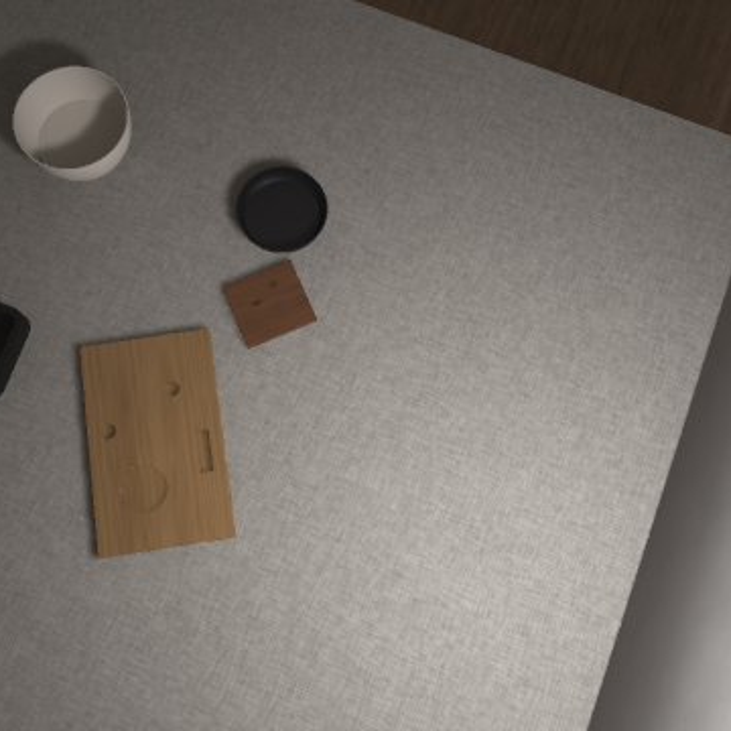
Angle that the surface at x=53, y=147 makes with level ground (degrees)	0 degrees
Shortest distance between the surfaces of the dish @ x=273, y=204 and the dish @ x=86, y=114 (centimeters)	13 cm
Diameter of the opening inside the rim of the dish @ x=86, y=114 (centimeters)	12 cm
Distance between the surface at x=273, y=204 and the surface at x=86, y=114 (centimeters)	23 cm
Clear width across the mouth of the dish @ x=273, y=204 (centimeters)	9 cm
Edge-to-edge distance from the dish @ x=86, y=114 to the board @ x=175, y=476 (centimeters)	18 cm
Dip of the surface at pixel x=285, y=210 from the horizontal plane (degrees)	0 degrees
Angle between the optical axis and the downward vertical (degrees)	14 degrees
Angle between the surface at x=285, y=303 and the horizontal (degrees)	0 degrees
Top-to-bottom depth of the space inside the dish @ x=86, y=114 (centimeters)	4 cm
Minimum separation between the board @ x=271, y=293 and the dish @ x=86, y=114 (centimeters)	17 cm
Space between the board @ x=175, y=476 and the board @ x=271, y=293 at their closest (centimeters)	3 cm
